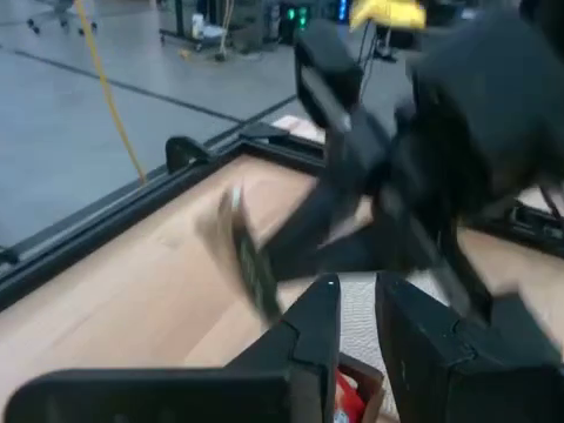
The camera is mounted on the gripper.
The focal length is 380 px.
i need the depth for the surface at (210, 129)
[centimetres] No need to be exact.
262
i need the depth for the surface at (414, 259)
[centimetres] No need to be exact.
15
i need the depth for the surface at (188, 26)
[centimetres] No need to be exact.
426
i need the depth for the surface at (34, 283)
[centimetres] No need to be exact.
36
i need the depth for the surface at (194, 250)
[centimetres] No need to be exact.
41
